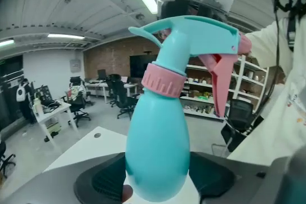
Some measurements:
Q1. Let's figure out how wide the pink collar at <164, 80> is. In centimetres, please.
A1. 1.8

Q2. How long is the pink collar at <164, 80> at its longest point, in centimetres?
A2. 3.1

